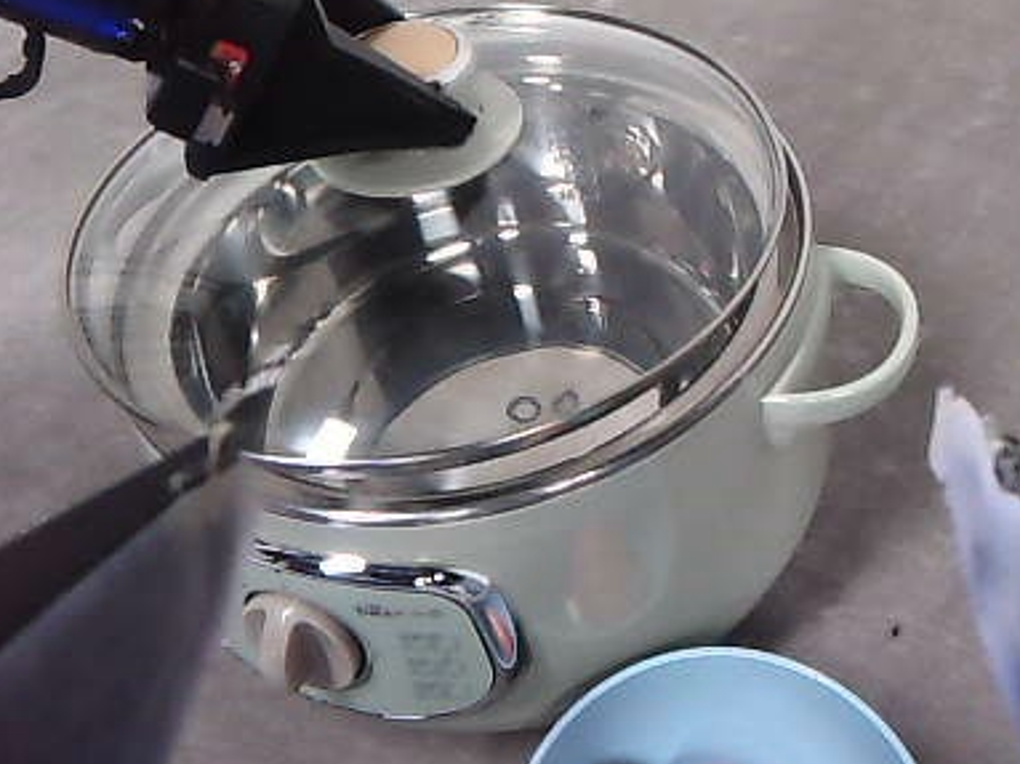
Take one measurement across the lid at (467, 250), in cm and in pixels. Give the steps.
Actual span ≈ 23.3 cm
Opposite edges: (121, 399), (768, 122)
Span in the image = √((768 − 121)² + (399 − 122)²) = 704 px
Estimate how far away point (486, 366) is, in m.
0.53
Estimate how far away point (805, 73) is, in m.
0.69
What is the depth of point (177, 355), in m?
0.40
